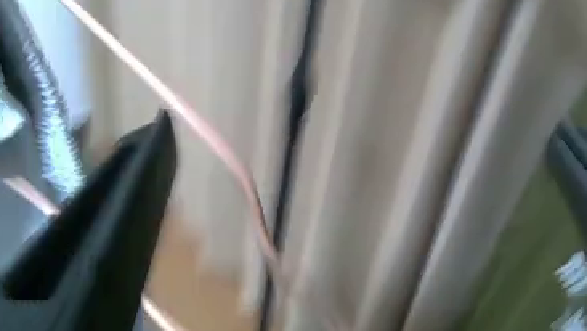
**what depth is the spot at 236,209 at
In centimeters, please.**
125.1 centimeters

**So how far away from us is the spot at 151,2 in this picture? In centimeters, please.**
114.7 centimeters

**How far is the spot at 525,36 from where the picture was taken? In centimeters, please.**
55.6 centimeters

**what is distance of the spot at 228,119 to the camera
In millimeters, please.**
1082 millimeters

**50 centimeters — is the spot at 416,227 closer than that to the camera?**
no

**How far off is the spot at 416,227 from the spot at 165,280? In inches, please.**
33.4 inches

